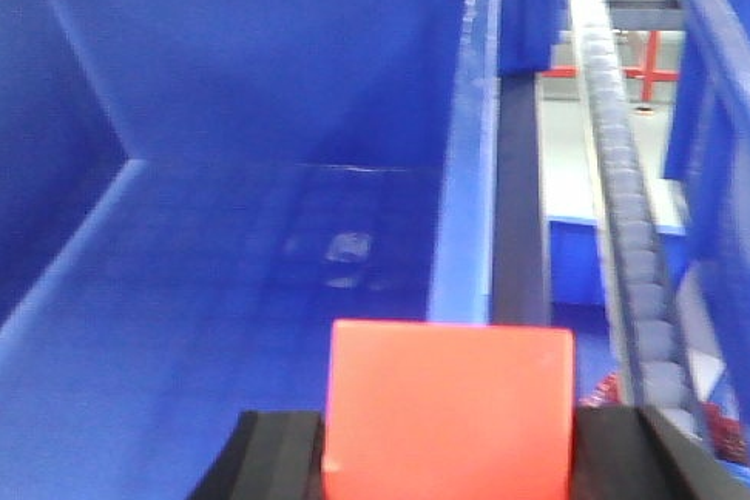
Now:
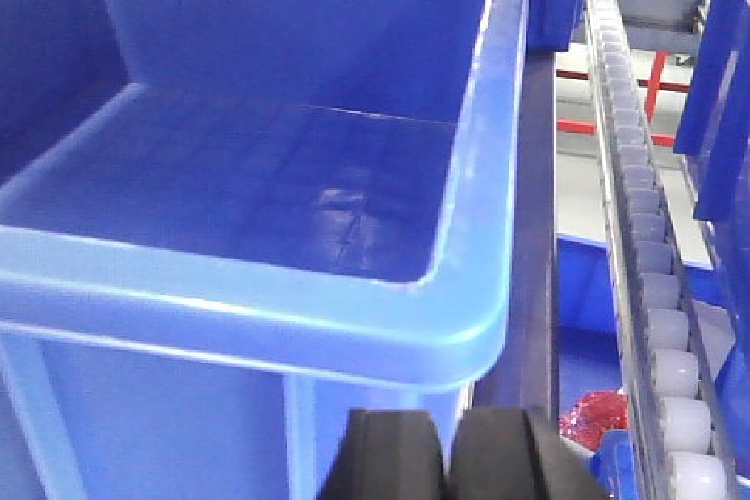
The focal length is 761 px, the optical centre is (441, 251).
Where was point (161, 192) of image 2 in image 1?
[172, 286]
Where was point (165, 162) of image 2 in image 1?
[172, 251]
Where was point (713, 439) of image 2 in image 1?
hidden
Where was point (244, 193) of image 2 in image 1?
[250, 278]
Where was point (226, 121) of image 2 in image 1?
[225, 194]
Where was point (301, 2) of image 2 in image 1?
[283, 73]
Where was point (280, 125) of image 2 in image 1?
[277, 192]
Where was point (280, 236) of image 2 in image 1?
[288, 324]
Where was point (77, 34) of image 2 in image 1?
[72, 128]
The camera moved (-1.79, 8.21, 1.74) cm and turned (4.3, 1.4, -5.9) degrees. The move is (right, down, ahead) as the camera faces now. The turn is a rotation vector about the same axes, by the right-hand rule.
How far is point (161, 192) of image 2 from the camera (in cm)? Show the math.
In image 1: (172, 286)
Lens distortion: small
With the camera's turn undone = (172, 286) rotated by (-4.3, -1.4, 5.9) degrees = (144, 315)
Disparity in y = 315 − 192 = 123 px
Pixels from centre = 315 − 251 = 64 px
Depth = (focal length × move down − pixels from centre × move ahead) / disparity = (761 × 8.21 − 64 × 1.74) / 123 = (6247.81 − 111.36) / 123 = 6136.45 / 123 = 49.9 cm
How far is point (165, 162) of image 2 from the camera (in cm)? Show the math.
In image 1: (172, 251)
Lens distortion: small
With the camera's turn undone = (172, 251) rotated by (-4.3, -1.4, 5.9) degrees = (149, 279)
Disparity in y = 279 − 162 = 117 px
Pixels from centre = 279 − 251 = 28 px
Depth = (focal length × move down − pixels from centre × move ahead) / disparity = (761 × 8.21 − 28 × 1.74) / 117 = (6247.81 − 48.72) / 117 = 6199.09 / 117 = 53.0 cm
